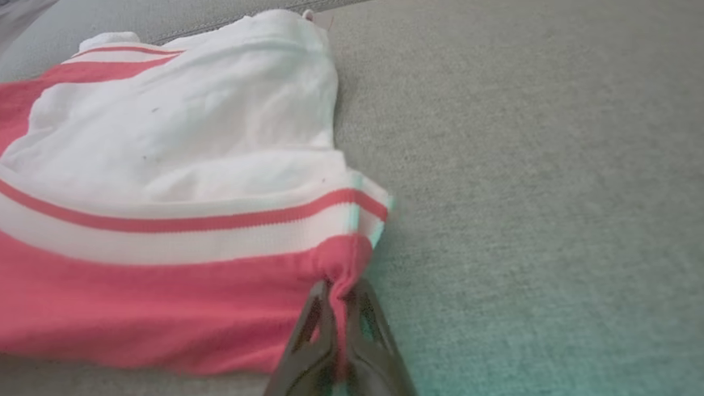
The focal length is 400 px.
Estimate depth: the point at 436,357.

3.5 inches

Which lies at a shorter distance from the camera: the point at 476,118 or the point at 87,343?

The point at 87,343

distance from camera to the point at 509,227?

4.5 inches

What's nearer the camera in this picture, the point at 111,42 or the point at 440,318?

The point at 440,318

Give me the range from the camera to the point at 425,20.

9.3 inches

